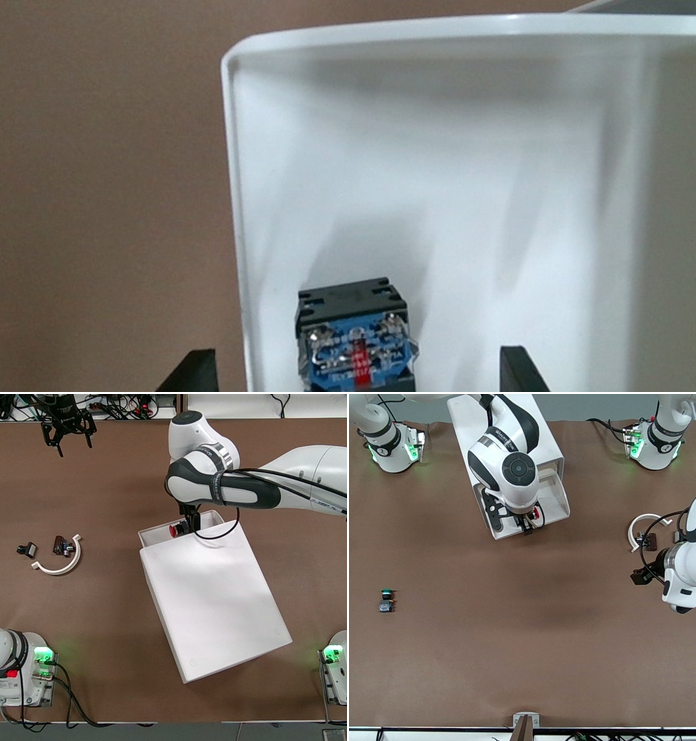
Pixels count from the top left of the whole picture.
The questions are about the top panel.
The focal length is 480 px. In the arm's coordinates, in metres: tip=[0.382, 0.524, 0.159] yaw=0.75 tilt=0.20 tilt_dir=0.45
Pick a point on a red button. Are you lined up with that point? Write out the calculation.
Red button: at (359, 369)
Going straight down, the gripper lands at: (359, 356)
Gap right in the picture: about -0.003 m
Gap up in the picture: about 0.010 m, after correcting for the viewing angle (in raw pixels, the point is below the landing spot)
Picture right, in the arm's axes = (cos(yaw), sin(yaw)) = (cos(0.75), sin(0.75)) = (0.732, 0.682)
Picture up, in the arm's axes = (-sin(yaw), cos(yaw)) = (-0.682, 0.732)
Move = gap right * picture right + gap up * picture up = -0.003 * (0.732, 0.682) + 0.010 * (-0.682, 0.732) = (-0.009, 0.005) m
Goal = tip + move = (0.382, 0.524) + (-0.009, 0.005) = (0.373, 0.529) m
Distance to move = sqrt((-0.009)^2 + 0.005^2) = 0.010 m
Lined up (within 0.02 m)? 0.010 < 0.02, so yes
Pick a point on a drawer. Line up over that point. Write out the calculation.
Drawer: at (487, 193)
Going straight down, the gripper lands at: (359, 356)
Gap right in the picture: about 0.048 m
Gap up in the picture: about 0.052 m
Picture right, in the arm's axes = (cos(yaw), sin(yaw)) = (cos(0.75), sin(0.75)) = (0.732, 0.682)
Picture up, in the arm's axes = (-sin(yaw), cos(yaw)) = (-0.682, 0.732)
Move = gap right * picture right + gap up * picture up = 0.048 * (0.732, 0.682) + 0.052 * (-0.682, 0.732) = (0.000, 0.071) m
Goal = tip + move = (0.382, 0.524) + (0.000, 0.071) = (0.382, 0.595) m
Distance to move = sqrt(0.000^2 + 0.071^2) = 0.071 m
Already lined up (within 0.02 m)? 0.071 >= 0.02, so no
